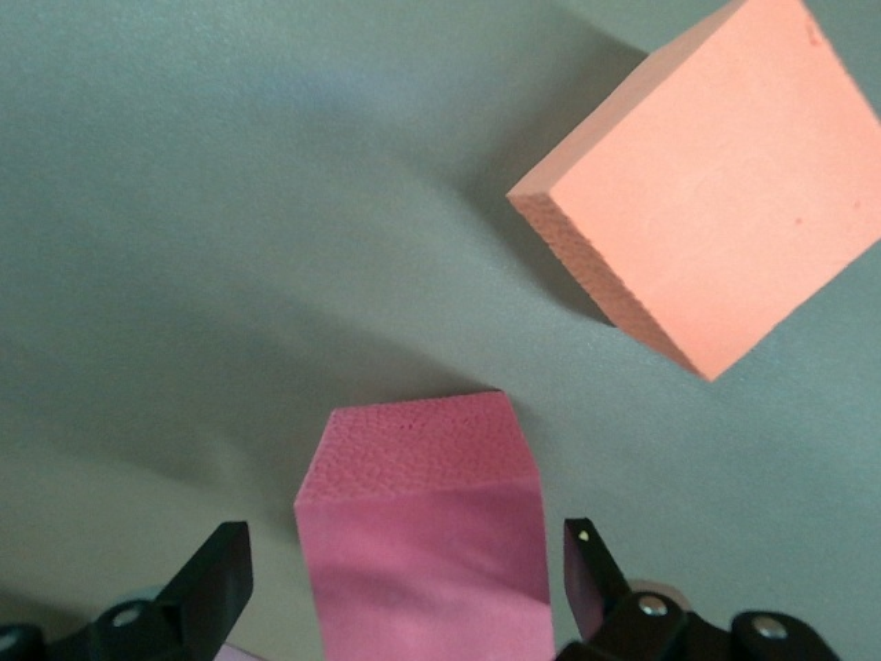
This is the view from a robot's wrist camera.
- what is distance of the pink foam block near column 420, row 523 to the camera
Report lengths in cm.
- Around 12.7cm.
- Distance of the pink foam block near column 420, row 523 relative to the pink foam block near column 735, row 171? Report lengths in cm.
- Around 10.6cm.
